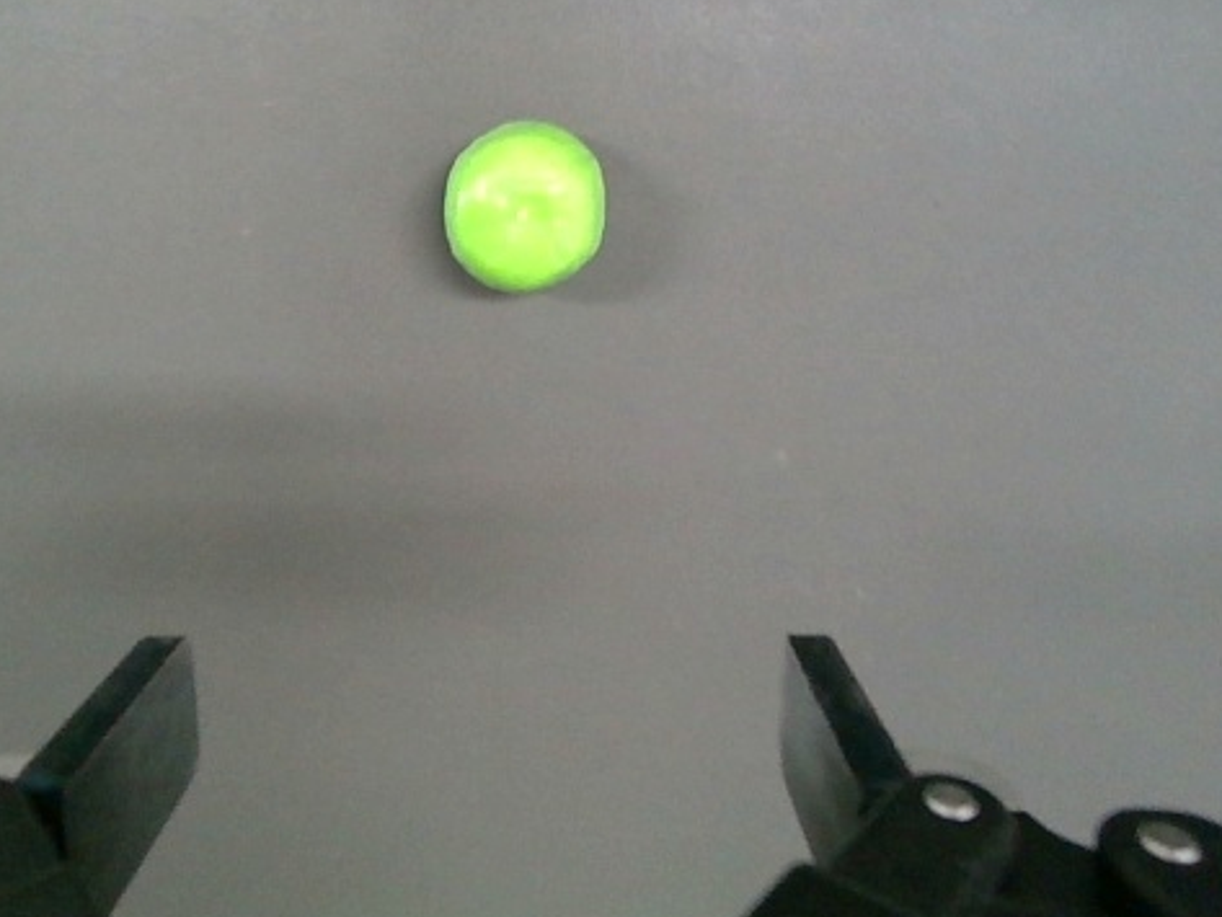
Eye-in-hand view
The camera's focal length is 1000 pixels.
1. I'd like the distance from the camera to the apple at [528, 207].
40.2 centimeters
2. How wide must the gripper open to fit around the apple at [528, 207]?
6.8 centimeters
